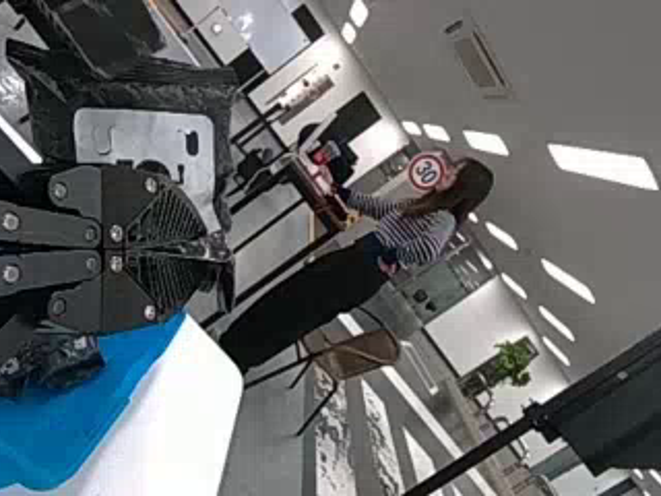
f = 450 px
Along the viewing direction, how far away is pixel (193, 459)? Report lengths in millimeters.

565 millimeters.

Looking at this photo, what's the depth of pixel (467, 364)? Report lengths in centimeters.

646.6 centimeters.

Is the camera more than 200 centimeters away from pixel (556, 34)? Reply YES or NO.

YES.

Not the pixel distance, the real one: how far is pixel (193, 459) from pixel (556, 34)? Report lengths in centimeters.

341.0 centimeters.

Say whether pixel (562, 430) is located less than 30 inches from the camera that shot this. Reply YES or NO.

NO.

